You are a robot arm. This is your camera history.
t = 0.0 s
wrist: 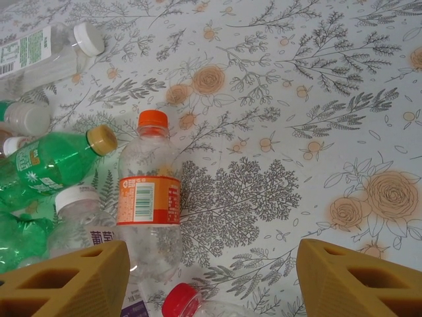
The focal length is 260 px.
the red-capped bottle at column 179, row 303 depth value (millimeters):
212
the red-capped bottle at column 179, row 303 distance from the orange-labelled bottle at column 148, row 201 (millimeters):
87
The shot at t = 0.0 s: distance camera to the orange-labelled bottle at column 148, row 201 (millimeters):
220
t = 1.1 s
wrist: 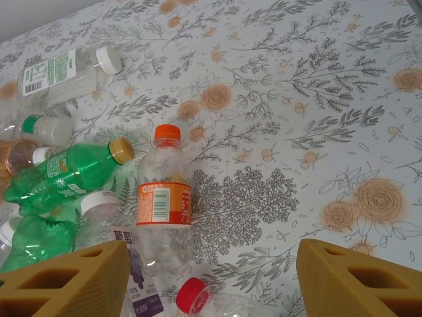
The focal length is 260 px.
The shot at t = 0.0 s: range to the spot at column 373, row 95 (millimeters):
255
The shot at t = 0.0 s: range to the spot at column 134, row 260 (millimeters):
236
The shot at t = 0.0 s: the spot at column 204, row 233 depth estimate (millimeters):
258
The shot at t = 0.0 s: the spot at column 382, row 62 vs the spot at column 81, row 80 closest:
spot at column 382, row 62
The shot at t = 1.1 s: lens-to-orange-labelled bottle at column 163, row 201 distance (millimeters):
254
